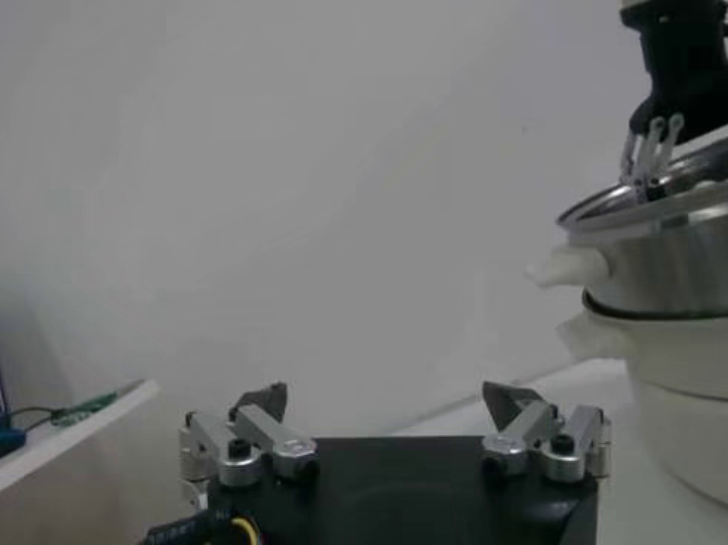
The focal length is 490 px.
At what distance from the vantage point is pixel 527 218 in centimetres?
66.0

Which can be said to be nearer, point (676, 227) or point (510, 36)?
point (676, 227)

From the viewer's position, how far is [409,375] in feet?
2.295

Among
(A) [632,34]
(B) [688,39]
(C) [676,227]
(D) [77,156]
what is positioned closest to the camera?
(C) [676,227]

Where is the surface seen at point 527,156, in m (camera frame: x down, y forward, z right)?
(-0.155, 0.650, 0.217)

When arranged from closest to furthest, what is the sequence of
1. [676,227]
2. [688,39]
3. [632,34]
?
[676,227] < [688,39] < [632,34]

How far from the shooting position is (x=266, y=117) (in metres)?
0.673

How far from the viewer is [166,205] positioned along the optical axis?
0.700 metres

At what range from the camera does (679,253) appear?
280 millimetres

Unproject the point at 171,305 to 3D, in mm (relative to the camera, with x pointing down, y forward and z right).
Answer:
(49, 716, -285)

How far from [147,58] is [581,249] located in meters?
0.632

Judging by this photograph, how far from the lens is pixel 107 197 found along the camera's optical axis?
706 mm

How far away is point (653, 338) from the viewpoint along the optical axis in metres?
0.312

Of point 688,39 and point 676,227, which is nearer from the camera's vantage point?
point 676,227

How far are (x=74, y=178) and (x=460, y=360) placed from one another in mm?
619

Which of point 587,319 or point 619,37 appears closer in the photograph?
point 587,319

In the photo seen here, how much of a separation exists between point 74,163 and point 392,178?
1.518ft

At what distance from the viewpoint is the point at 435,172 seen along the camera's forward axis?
0.663 meters

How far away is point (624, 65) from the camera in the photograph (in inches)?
24.58

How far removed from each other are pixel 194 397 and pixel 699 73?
0.710 metres

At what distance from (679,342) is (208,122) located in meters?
0.617

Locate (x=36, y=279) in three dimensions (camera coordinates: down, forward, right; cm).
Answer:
(1.0, 73.0, -49.8)

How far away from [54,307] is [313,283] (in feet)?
1.326
